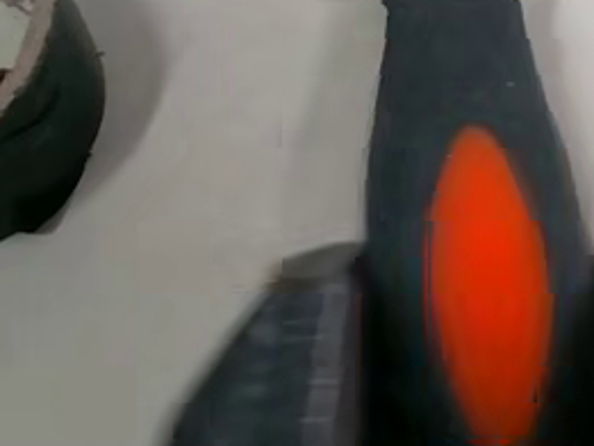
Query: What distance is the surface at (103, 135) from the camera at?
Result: 12.5 cm.
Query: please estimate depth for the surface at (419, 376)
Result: 8.8 cm.
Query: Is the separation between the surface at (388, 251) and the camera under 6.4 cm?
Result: Nope.
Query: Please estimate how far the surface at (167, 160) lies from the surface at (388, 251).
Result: 3.8 cm.
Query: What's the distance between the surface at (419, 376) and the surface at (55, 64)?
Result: 6.0 cm.
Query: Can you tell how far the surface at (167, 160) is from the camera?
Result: 12.2 cm.
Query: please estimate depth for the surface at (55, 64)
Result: 11.4 cm.
